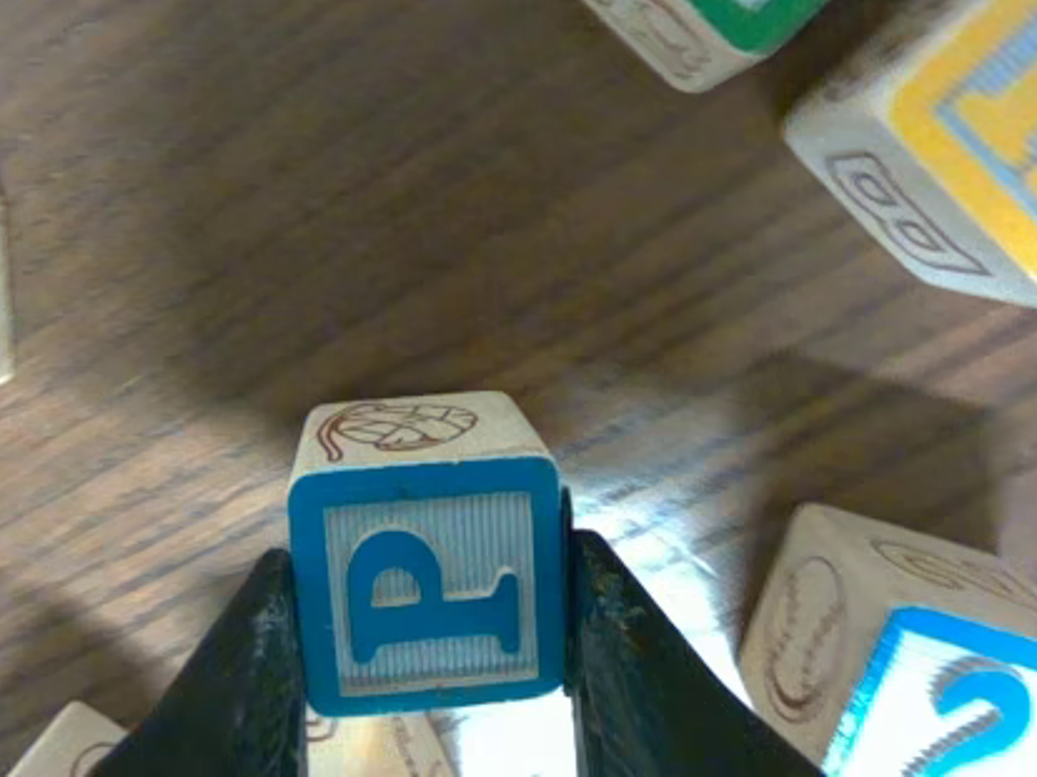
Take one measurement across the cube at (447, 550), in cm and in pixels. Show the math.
Physical span ≈ 2.9 cm
Edges: (295, 563), (562, 542)
Apparent span = √((562 - 295)² + (563 - 542)²) = 268 px
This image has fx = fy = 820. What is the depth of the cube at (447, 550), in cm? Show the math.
Depth = focal length · physical span / apparent span = 820 · 2.9 / 268 = 8.9 cm
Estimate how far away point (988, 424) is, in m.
0.11
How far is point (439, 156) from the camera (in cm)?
11.5
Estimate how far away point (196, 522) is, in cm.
12.7
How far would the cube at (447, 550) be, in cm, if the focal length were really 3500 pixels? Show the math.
Depth = focal length · physical span / apparent span = 3500 · 2.9 / 268 = 37.9 cm
